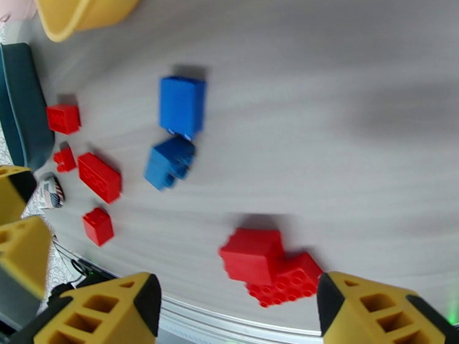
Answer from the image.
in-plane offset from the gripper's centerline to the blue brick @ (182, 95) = left 4.3 centimeters, up 4.6 centimeters
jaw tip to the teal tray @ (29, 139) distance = 36.0 centimeters
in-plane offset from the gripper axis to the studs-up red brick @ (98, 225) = left 18.9 centimeters, down 12.4 centimeters
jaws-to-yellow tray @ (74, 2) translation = left 16.4 centimeters, up 14.3 centimeters, forward 16.2 centimeters
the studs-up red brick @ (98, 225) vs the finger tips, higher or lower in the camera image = higher
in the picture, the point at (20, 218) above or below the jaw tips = above
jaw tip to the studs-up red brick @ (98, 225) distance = 27.8 centimeters
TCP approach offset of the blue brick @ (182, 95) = 11.2 centimeters
